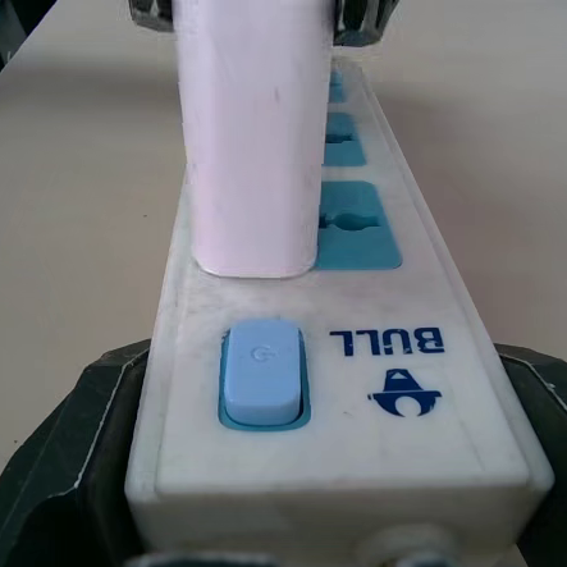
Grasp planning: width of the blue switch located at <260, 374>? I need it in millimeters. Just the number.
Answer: 12
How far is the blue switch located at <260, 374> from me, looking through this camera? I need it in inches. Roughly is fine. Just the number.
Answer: 3
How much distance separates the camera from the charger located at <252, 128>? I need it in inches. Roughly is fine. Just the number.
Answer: 3
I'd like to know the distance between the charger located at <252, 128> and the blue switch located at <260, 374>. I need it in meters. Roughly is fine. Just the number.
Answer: 0.03
